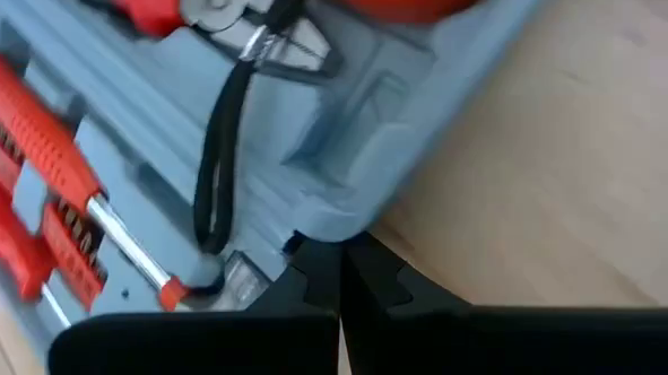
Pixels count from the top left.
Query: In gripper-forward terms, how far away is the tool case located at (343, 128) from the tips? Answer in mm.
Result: around 7 mm
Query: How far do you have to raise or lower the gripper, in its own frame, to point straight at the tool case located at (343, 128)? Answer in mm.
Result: up by 31 mm
